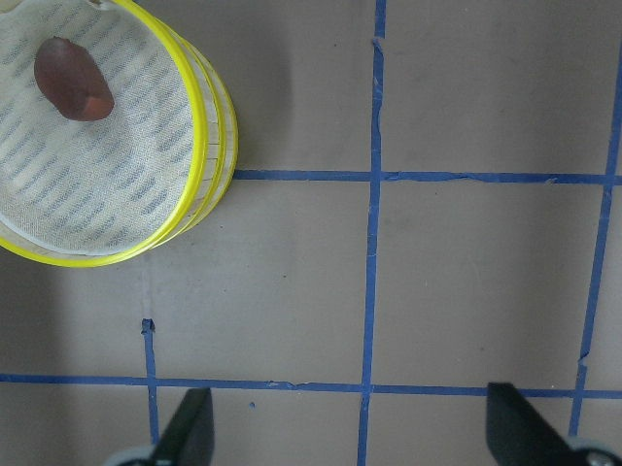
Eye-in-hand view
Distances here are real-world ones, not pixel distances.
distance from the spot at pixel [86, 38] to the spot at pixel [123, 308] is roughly 278 mm
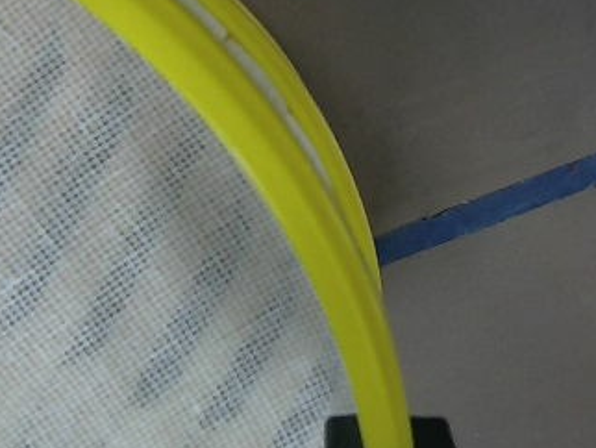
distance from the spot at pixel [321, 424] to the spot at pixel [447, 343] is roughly 117 mm
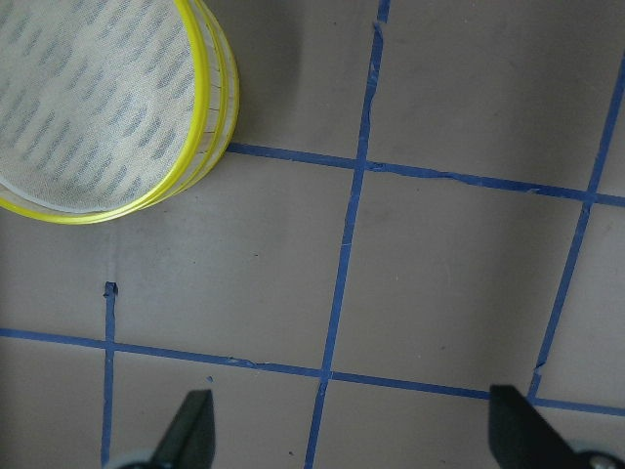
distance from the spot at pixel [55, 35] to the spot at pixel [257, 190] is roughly 213 mm
